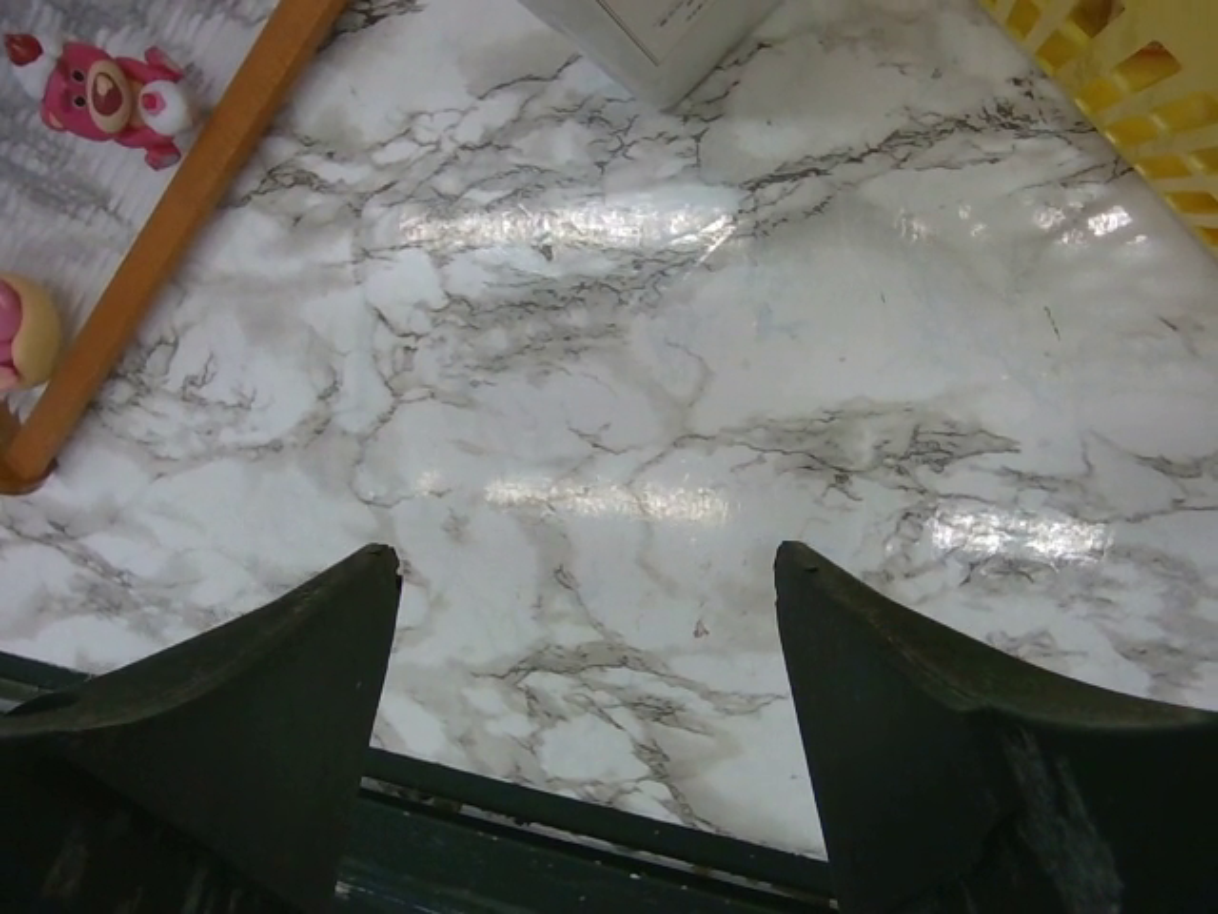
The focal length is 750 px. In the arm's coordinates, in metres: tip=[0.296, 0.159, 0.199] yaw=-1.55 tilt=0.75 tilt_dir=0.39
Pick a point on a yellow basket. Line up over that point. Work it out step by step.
Yellow basket: pixel (1135, 61)
Going straight down, the gripper lands at: (735, 431)
Offset right in the image ≈ 0.112 m
Offset up in the image ≈ 0.109 m
Image right, in the arm's axes = (cos(yaw), sin(yaw)) = (cos(-1.55), sin(-1.55)) = (0.021, -1.000)
Image up, in the arm's axes = (-sin(yaw), cos(yaw)) = (1.000, 0.021)
Move = offset right × image right + offset up × image up = 0.112 × (0.021, -1.000) + 0.109 × (1.000, 0.021) = (0.111, -0.110) m
New position = tip + move = (0.296, 0.159) + (0.111, -0.110) = (0.407, 0.049) m
Length of the move = √(0.111² + (-0.110)²) = 0.156 m
Lined up before the move (within 0.02 m)? 0.156 ≥ 0.02, so no
